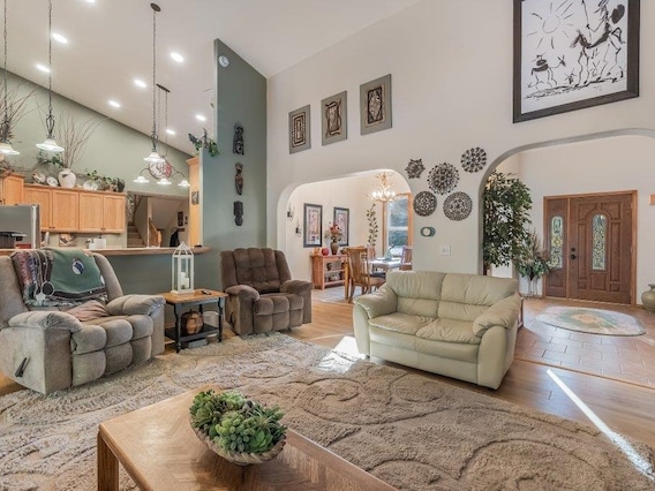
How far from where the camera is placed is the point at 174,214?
35.8ft

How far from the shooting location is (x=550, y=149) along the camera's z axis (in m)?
6.68

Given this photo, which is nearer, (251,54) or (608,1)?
(608,1)

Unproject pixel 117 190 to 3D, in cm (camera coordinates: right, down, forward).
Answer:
(-449, -117, 746)

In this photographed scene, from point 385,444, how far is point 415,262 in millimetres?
2509

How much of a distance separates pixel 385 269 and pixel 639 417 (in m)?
4.36

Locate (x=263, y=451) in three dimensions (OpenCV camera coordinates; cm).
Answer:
(-22, 71, 119)

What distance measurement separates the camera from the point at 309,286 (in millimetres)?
4572

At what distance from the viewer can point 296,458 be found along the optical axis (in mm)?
1296

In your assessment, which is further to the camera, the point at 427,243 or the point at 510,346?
the point at 427,243

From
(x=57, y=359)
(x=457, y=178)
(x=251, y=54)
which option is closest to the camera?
(x=57, y=359)

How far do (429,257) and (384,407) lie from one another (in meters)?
2.09

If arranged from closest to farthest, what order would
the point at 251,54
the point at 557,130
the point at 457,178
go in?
the point at 557,130, the point at 457,178, the point at 251,54

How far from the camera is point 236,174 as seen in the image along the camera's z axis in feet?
18.1

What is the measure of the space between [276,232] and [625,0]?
4.88 meters

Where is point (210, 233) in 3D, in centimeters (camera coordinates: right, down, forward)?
(-177, -18, 526)

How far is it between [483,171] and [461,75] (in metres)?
1.09

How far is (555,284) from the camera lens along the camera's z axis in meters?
6.75

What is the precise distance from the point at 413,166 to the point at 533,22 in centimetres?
174

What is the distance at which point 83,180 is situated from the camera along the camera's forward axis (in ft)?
23.5

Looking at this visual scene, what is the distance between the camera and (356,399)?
2.54 meters

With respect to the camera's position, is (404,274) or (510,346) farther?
(404,274)

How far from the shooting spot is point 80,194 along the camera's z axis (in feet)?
22.7
